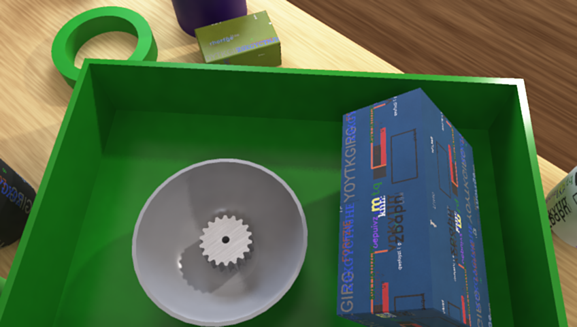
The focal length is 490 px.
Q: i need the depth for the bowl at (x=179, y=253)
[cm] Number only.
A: 41.3
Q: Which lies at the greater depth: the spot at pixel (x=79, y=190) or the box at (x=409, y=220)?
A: spot at pixel (x=79, y=190)
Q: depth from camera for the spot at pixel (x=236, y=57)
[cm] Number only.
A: 48.5
